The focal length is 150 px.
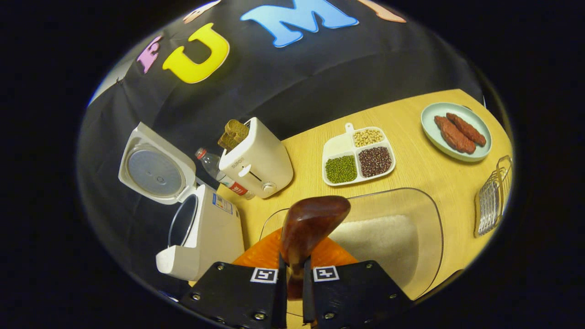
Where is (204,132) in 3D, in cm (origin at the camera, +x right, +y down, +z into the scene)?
(-41.9, -18.5, 57.6)

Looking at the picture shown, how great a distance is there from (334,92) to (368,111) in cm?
14.5

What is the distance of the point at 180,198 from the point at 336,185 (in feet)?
1.410

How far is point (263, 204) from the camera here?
1.278 feet

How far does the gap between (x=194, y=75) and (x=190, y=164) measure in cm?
43.6

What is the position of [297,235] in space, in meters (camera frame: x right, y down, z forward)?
(0.002, 0.040, 0.069)

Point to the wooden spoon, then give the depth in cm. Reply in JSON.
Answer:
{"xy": [308, 228], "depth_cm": 6.6}

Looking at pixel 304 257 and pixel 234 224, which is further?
pixel 234 224

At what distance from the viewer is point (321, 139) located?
440 millimetres

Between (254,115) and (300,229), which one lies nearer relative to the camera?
(300,229)

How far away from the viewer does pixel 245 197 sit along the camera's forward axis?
1.405 feet

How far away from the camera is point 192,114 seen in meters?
0.500

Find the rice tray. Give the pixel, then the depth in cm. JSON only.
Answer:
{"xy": [411, 219], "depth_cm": 15.9}

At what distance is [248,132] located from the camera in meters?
0.358

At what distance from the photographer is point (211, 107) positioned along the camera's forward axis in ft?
1.610

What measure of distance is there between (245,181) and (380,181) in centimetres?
28.8

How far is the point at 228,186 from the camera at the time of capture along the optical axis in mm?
376

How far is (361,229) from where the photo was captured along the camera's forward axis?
204 mm

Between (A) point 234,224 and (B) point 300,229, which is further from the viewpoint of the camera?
(A) point 234,224
